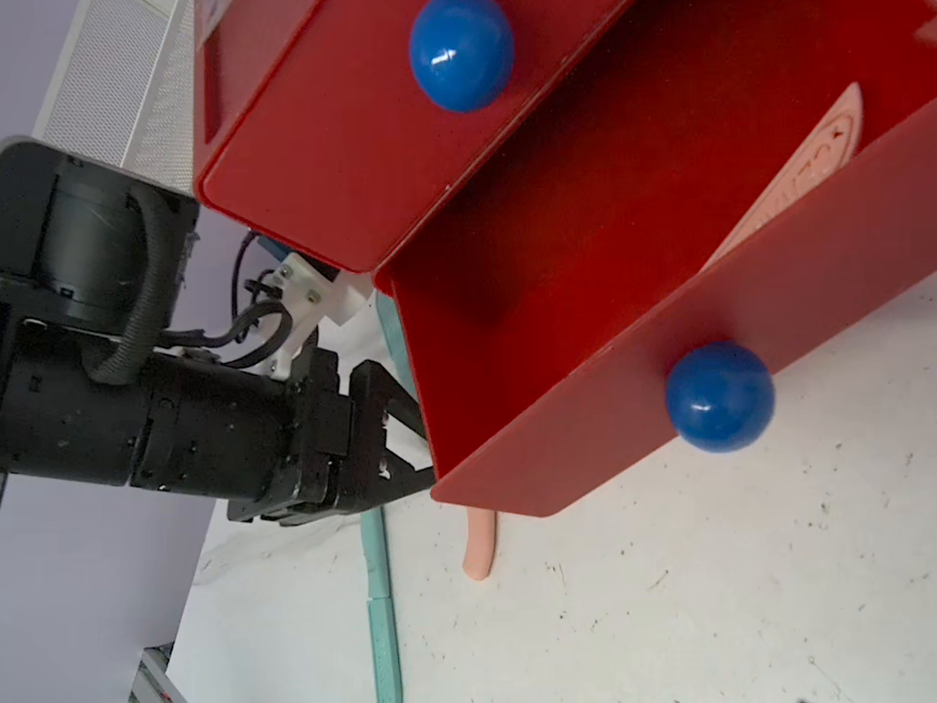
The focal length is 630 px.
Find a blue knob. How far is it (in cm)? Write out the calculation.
Location: (463, 39)
Opposite edges: (409, 49), (513, 49)
Size in pixels = 513 - 409 = 104 px
Physical size ≈ 3.0 cm
Depth = focal length × physical size / size in pixels = 630 × 3.0 / 104 = 18.2 cm
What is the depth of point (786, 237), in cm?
15.5
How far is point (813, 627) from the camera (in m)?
0.25
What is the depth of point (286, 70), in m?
0.19
